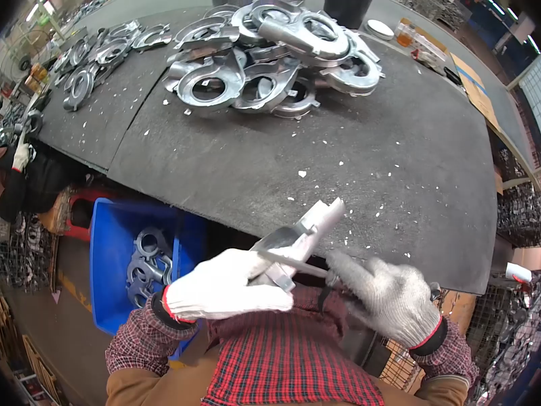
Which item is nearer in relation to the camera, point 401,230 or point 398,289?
point 398,289

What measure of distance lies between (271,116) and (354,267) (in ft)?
1.226

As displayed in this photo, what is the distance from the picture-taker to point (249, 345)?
0.252 metres

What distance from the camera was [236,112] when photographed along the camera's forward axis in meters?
0.453

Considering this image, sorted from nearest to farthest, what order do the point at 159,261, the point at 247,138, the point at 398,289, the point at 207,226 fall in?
the point at 398,289 < the point at 247,138 < the point at 207,226 < the point at 159,261

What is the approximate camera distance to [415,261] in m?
0.393

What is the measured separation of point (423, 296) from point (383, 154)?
352 mm

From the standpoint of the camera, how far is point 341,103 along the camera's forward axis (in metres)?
0.468

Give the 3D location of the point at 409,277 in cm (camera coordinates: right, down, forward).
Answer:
(16.8, 9.0, 20.0)

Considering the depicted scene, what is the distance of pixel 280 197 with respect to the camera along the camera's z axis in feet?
1.355

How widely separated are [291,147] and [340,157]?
0.358 feet

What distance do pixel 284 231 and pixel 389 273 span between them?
187 millimetres

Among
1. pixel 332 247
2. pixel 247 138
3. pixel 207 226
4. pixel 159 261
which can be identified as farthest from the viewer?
pixel 159 261

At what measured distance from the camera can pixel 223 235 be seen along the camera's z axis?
2.369ft

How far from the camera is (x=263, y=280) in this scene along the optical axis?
22.1cm

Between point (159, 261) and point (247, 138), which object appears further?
point (159, 261)

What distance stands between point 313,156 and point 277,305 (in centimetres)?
31.8

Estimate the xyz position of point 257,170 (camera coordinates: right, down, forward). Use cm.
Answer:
(-2.6, -6.5, 42.2)

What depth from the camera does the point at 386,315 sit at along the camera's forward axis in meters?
0.187

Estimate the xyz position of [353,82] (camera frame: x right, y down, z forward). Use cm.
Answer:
(17.8, -25.7, 36.8)

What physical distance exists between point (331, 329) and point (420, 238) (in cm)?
31.6

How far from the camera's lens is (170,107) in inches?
18.03

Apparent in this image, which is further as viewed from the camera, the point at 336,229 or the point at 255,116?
the point at 255,116
